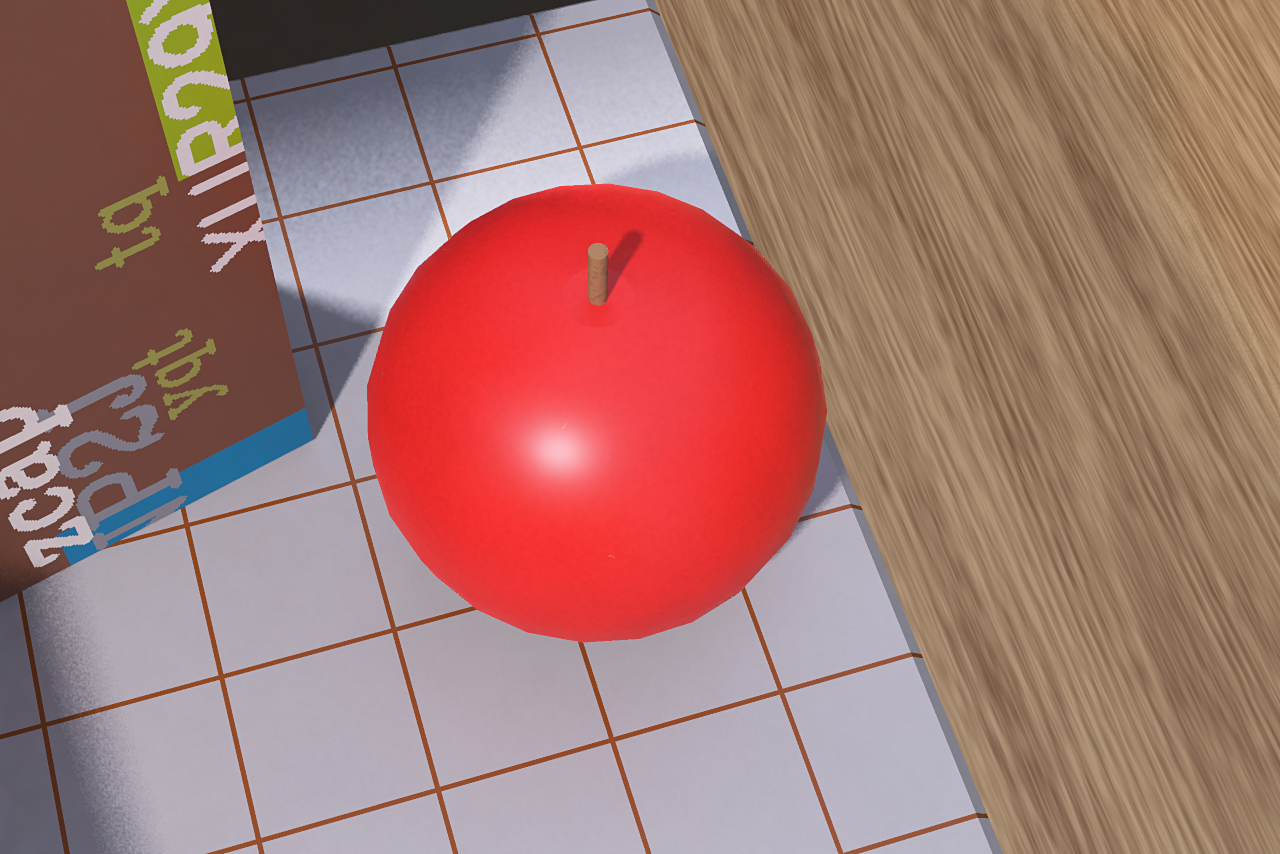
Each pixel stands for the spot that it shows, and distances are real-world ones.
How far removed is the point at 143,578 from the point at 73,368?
47 mm

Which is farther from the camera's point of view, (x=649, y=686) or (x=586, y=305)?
(x=649, y=686)

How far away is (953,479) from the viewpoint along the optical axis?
1.305 meters

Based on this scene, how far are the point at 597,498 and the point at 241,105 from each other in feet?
0.414

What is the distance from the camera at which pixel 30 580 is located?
29.8 centimetres

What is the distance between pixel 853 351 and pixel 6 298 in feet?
3.694

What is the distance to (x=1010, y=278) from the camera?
138.2cm

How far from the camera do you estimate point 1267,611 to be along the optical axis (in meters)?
1.264

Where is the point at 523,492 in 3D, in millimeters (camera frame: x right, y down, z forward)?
(-14, 8, 256)

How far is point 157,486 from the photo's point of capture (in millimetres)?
298

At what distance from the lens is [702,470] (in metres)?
0.257

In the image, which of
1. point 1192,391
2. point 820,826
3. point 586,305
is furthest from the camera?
point 1192,391

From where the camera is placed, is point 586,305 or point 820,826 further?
point 820,826

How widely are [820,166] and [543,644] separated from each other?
1.155 m

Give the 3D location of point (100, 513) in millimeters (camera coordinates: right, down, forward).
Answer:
(-77, 12, 295)

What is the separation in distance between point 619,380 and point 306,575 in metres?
0.072

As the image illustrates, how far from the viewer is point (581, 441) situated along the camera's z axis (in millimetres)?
253

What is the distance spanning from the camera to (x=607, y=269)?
0.828 ft

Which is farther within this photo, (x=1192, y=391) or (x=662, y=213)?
(x=1192, y=391)

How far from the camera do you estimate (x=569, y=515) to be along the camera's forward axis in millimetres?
255

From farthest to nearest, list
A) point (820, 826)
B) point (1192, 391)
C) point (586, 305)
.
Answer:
point (1192, 391) > point (820, 826) > point (586, 305)

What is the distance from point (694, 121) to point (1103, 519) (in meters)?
0.995

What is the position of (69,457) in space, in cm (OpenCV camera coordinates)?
(-7.8, 0.4, 28.0)
